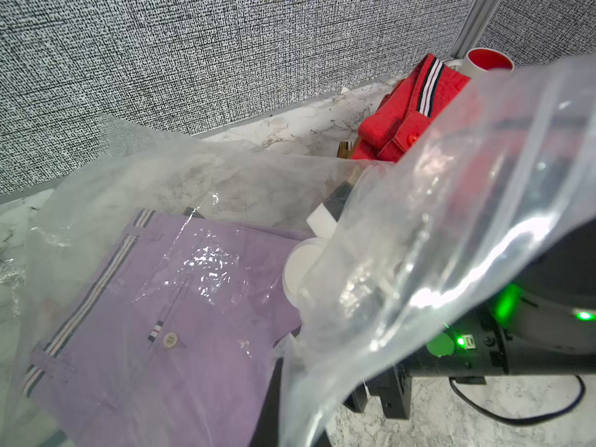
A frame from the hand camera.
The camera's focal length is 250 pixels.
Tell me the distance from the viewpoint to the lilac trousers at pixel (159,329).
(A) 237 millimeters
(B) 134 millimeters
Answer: A
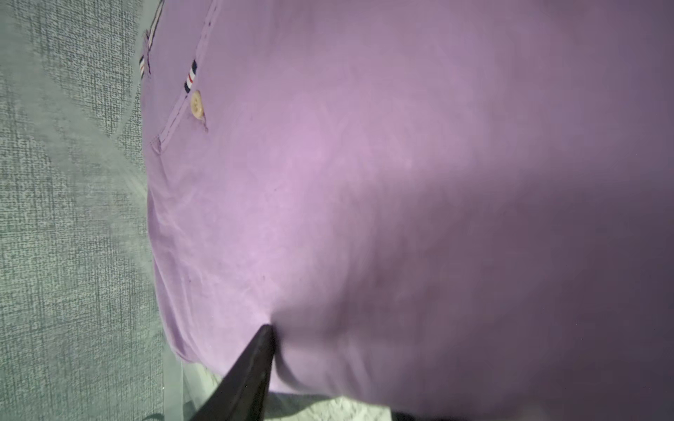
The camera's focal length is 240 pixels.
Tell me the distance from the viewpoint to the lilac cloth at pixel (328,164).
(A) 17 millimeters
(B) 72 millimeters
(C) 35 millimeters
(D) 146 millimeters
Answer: B
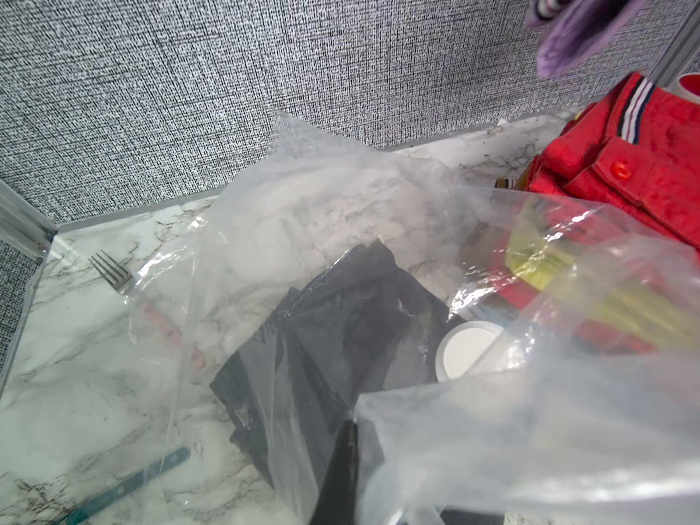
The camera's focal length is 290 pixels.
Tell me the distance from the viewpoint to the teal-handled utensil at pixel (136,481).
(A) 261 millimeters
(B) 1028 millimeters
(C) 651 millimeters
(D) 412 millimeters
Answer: A
